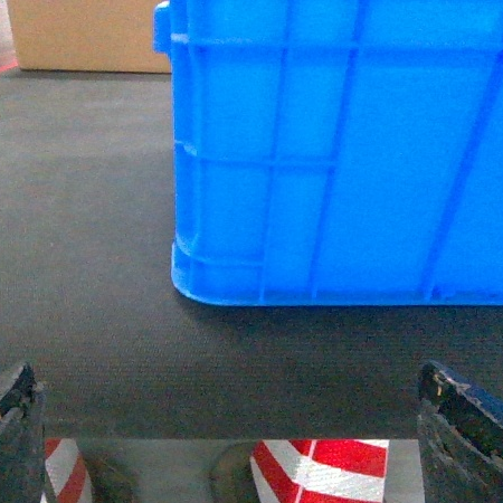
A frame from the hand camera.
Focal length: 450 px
What's the hand-relative offset to the large bright-blue ribbed plastic crate at [348, 144]?
Answer: 6.2 cm to the right, 2.0 cm up and 12.7 cm forward.
